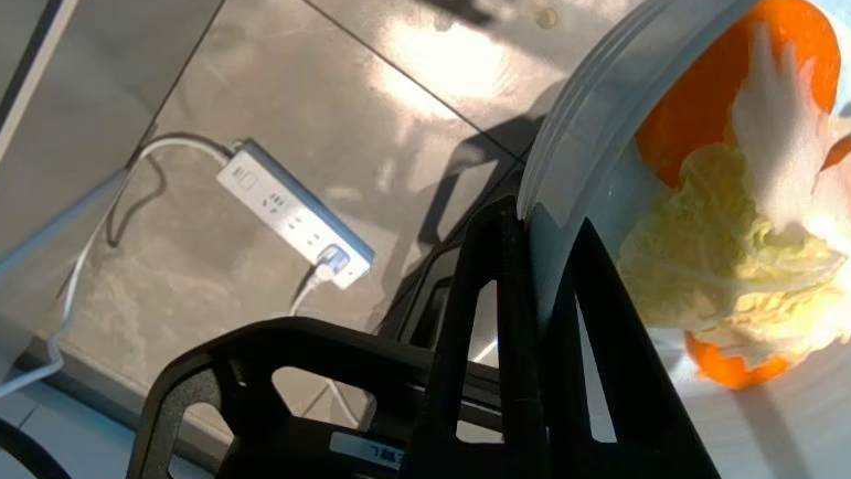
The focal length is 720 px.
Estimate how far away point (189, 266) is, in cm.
93.4
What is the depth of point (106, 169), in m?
0.735
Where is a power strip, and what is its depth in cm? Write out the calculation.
Pixel: (262, 184)
Opposite edges: (232, 158), (364, 273)
Size in the image = sqrt((364 - 232)**2 + (273 - 158)**2) = 175 px
Real size ~ 21.0 cm
Depth = focal length * real size / size in the image = 720 * 21.0 / 175 = 86.4 cm
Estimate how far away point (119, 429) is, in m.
1.002
